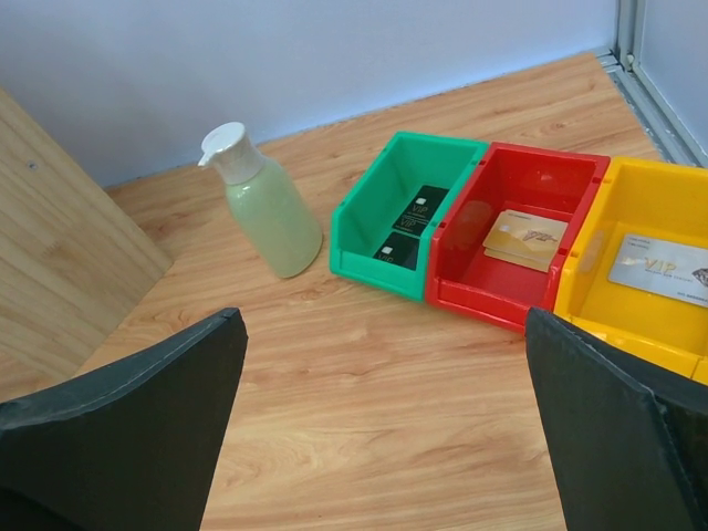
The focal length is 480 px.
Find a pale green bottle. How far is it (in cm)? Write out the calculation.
Location: (277, 221)
Opposite edges: (215, 128), (307, 265)
Span in pixels = √((307 - 215)² + (265 - 128)²) = 165 px
Real span ≈ 18.2 cm
Distance from the camera = focal length × real span / span in pixels = 480 × 18.2 / 165 = 52.9 cm
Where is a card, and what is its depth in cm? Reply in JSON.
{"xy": [674, 270], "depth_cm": 42.6}
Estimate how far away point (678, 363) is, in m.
0.34
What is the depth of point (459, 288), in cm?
43.8
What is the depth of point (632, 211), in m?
0.45
